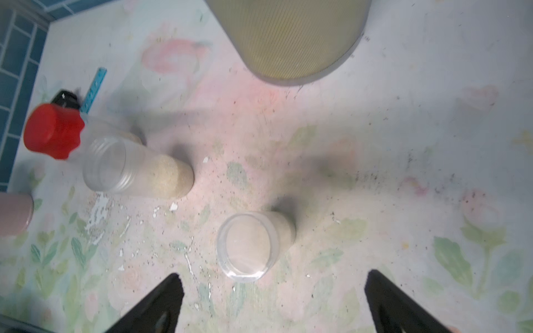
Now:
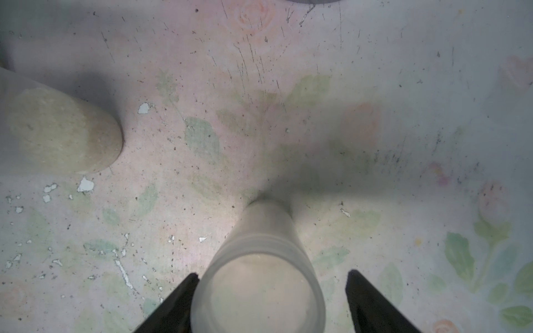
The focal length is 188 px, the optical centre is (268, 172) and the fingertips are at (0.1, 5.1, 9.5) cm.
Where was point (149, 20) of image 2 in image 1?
[210, 112]
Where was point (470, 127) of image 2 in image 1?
[438, 146]
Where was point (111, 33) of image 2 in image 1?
[192, 122]
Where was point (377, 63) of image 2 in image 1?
[349, 112]
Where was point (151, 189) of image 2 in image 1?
[207, 207]
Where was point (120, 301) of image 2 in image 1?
[185, 283]
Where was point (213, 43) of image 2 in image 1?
[243, 118]
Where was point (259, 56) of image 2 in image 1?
[270, 120]
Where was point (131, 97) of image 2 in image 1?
[199, 154]
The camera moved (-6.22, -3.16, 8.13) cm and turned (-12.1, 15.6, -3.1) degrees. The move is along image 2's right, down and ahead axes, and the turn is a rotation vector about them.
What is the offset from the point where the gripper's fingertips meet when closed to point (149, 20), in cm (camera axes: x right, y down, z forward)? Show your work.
Match in image 1: (210, 112)
Lens distortion: small, but non-square pixels can throw off triangulation
Estimated depth ≈ 18.8 cm
Right of the camera ≈ -12.0 cm
Down from the camera ≈ -14.3 cm
From the fingertips = (right, down, depth) - fingertips = (-12.0, -14.3, 18.8) - (0.1, 5.1, 9.5) = (-12.1, -19.4, 9.3) cm
Between the fingers? no
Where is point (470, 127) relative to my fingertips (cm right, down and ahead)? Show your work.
Match in image 1: (438, 146)
Lens distortion: small
Corrected for the turn = (438, 146) rotated by (12.1, -15.6, 3.1) degrees = (368, 119)
Shift in x = 368 - 470 = -102 px
Pixels from centre = 368 - 268 = 100 px
Depth = (focal length * move right - pixels from centre * move ahead) / shift = (188 * (-6.22) - 100 * 8.13) / (-102) = (-1169.36 - 813) / (-102) = -1982.36 / (-102) = 19.4 cm
Right of the camera ≈ 20.9 cm
Down from the camera ≈ -4.4 cm
From the fingertips = (right, down, depth) - fingertips = (20.9, -4.4, 19.4) - (0.1, 5.1, 9.5) = (20.8, -9.5, 9.9) cm
Between the fingers? no
